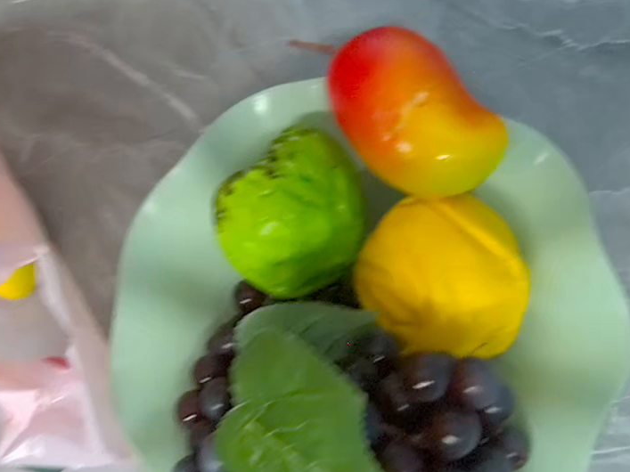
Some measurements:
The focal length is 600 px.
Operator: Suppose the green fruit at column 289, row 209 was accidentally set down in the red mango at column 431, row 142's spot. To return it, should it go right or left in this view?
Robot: Left.
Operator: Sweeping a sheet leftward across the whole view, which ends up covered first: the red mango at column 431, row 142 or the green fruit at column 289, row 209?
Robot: The red mango.
